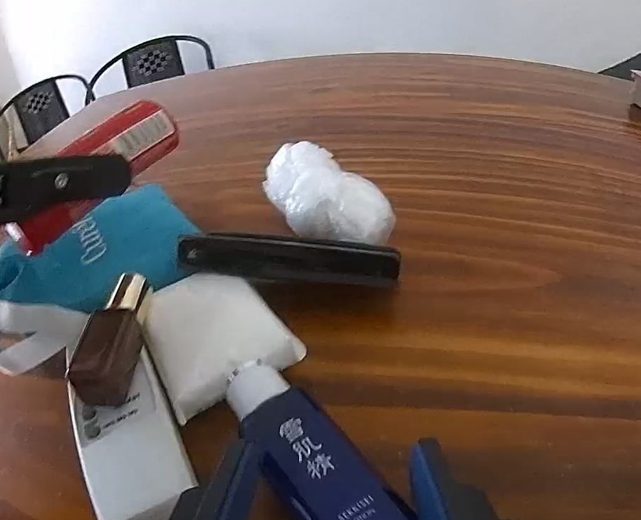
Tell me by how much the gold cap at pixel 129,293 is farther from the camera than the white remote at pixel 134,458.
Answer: Just about 0.044m.
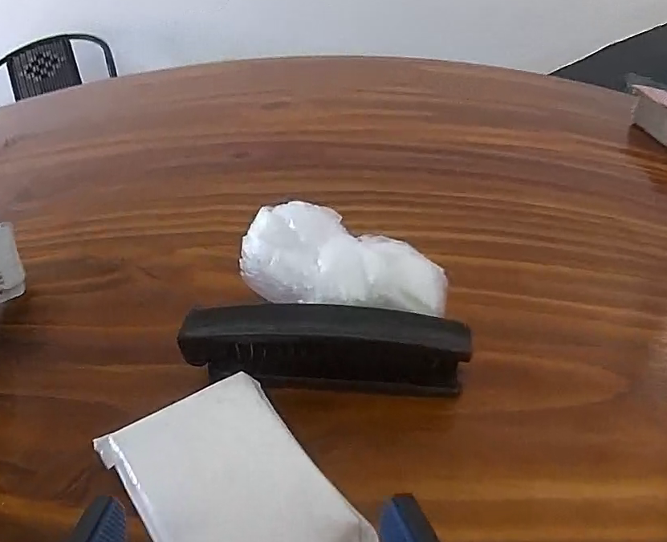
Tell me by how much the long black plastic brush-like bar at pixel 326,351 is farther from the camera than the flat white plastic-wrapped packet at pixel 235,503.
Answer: Just about 0.043m.
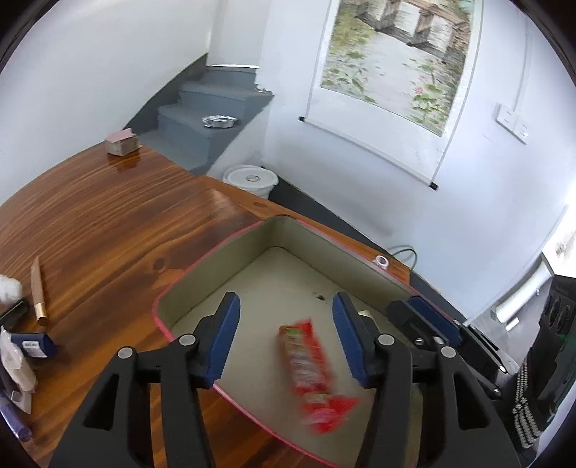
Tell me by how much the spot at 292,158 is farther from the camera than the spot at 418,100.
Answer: Just about 0.637m.
